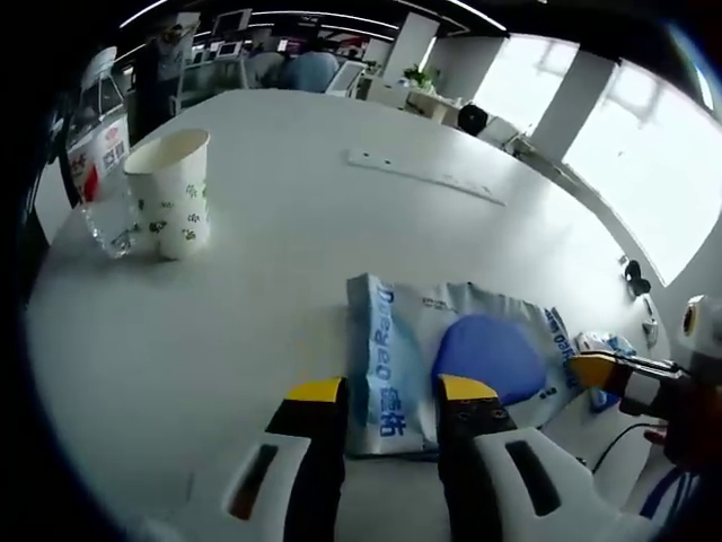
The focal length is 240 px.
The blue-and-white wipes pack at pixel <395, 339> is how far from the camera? Approx. 14.2 centimetres.
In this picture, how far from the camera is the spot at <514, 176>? Approx. 60.0 centimetres.
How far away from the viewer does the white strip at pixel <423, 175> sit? Approx. 33.8 centimetres.
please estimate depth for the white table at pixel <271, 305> Approx. 14.1 centimetres.
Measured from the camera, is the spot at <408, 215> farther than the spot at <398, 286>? Yes.
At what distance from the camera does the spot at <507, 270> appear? Approx. 25.0 centimetres.
